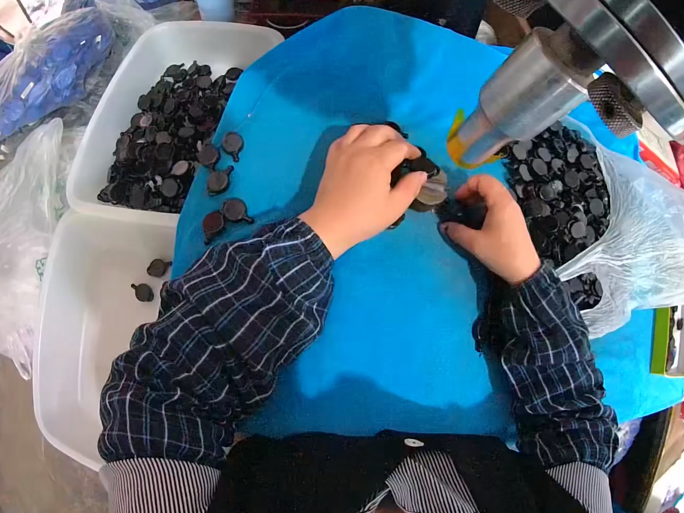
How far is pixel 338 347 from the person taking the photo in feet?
0.97

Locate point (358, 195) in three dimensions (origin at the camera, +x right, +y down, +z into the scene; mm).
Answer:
(13, -50, 260)

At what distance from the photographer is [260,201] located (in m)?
0.33

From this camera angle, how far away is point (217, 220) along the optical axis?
30.8cm

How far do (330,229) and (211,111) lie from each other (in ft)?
1.03

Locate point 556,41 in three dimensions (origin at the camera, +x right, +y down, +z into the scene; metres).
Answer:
(0.110, -0.115, 0.108)

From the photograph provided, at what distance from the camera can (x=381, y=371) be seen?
29.9cm

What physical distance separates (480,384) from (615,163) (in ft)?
1.20

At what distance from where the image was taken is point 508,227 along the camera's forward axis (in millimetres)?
280

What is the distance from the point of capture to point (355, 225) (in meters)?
0.26

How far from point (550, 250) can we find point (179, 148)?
1.642 ft

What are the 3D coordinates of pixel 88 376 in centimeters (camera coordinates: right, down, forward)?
(-39.4, 17.7, 34.7)

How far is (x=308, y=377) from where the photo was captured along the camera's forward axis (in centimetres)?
28.6

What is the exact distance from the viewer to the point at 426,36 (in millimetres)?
316

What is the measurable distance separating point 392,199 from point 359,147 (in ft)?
0.19

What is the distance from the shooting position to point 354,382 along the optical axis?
291 mm

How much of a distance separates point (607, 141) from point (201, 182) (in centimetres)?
67.9

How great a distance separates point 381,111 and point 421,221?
0.14 metres
